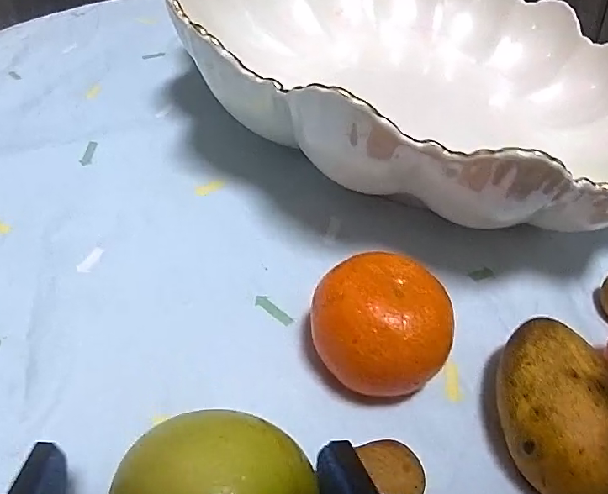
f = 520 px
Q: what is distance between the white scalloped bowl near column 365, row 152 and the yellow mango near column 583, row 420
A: ~107 mm
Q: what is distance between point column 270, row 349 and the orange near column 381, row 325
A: ~42 mm
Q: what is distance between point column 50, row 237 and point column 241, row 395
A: ~100 mm
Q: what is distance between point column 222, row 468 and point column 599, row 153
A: ~274 mm
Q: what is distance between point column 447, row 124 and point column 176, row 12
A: ~156 mm
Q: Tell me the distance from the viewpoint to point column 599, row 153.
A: ~263 mm
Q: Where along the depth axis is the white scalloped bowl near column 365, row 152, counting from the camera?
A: ~168 mm
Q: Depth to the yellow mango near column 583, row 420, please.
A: ~128 mm
